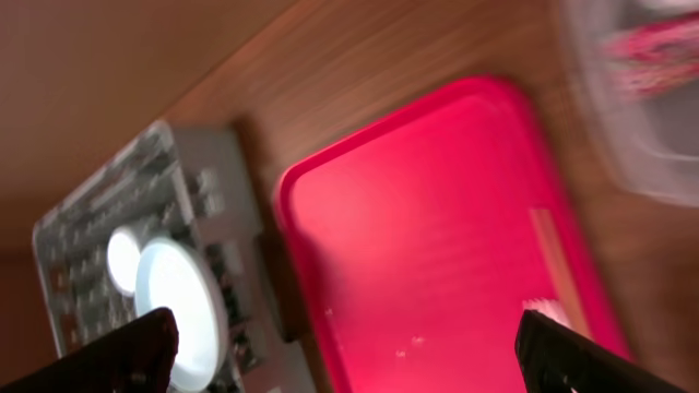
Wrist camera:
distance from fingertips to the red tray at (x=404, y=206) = 29.5 centimeters.
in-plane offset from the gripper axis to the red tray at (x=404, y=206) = Right by 6.1 centimeters, down by 9.9 centimeters.
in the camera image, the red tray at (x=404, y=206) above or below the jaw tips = Above.
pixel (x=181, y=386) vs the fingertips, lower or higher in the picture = Lower.
